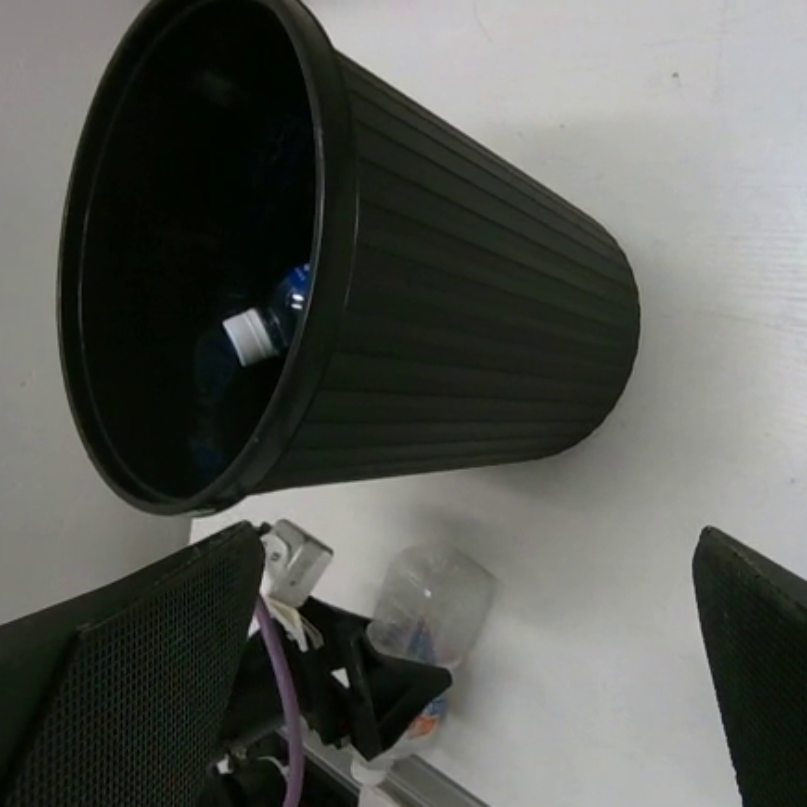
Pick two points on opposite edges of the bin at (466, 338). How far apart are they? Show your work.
True size ~ 27.5 cm
Opposite edges: (60, 276), (556, 195)
Size in pixels = sqrt((556 - 60)**2 + (276 - 195)**2) = 503 px
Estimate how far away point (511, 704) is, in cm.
53.6
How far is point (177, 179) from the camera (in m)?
0.41
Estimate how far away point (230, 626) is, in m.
0.13
